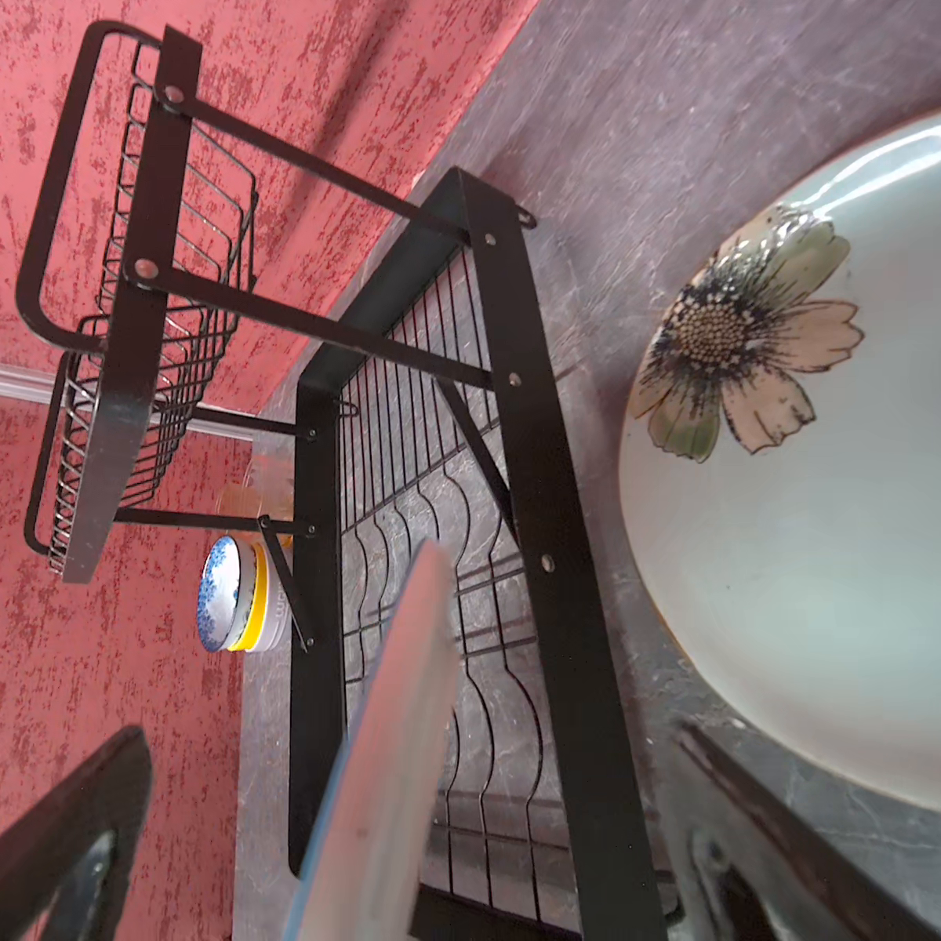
does the tool need to go right to center on the plate at (889, 442)
True or false?
true
How much should the claw move across and up or down to aim at the flower?
14.8 cm to the right, then 3.2 cm up
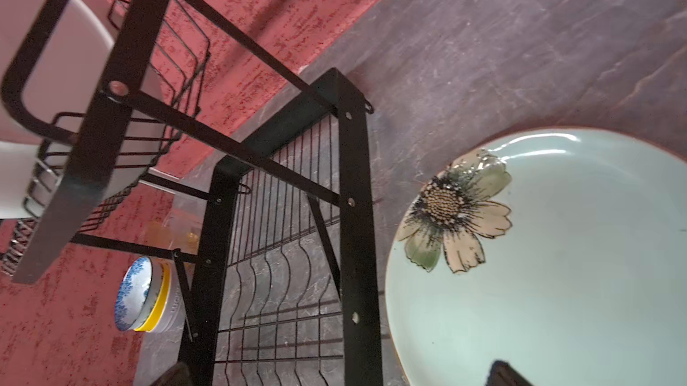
does the tool need to go right to center on the flower
True or false?
true
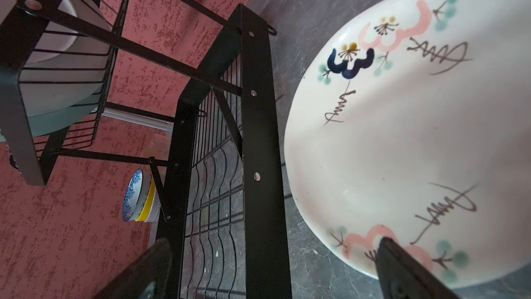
does the tool need to go right to center on the plate at (430, 134)
True or false?
true
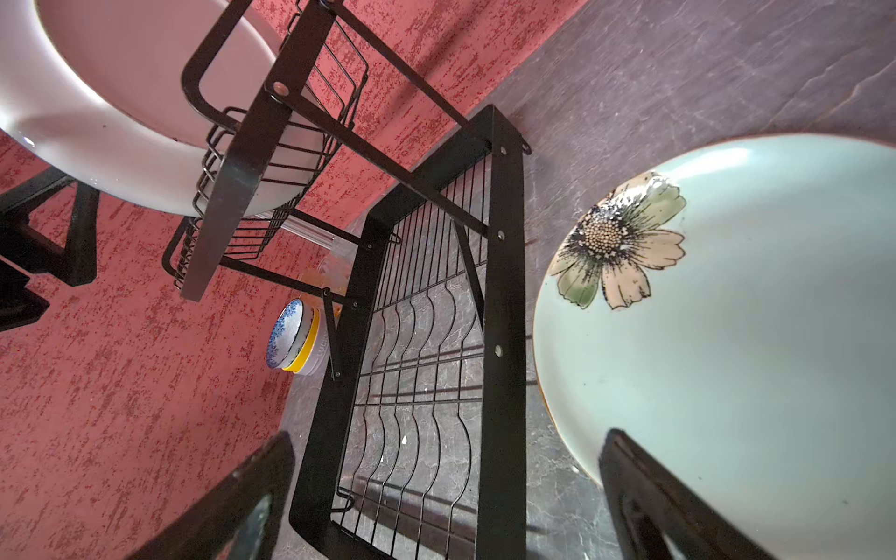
does the tool need to go right to center on the pale green flower plate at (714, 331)
True or false?
true
